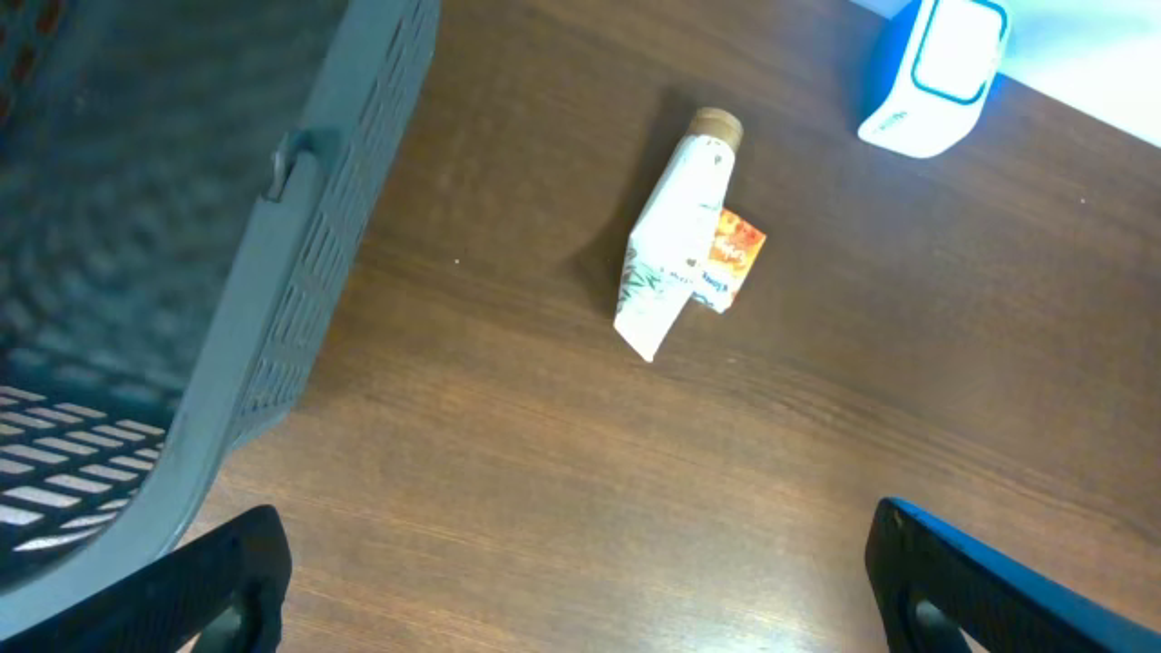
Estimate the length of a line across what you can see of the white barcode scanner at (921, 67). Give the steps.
Physical size ≈ 10.6 cm
Opposite edges: (875, 52), (989, 90)
Size in pixels = sqrt((989 - 875)^2 + (90 - 52)^2) = 120 px
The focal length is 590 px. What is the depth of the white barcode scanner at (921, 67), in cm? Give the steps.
Depth = focal length * physical size / size in pixels = 590 * 10.6 / 120 = 52.1 cm
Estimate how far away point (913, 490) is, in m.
0.537
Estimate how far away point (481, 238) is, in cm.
48.5
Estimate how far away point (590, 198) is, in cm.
50.9
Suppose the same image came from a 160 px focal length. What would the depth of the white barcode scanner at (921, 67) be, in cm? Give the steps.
Depth = focal length * physical size / size in pixels = 160 * 10.6 / 120 = 14.1 cm
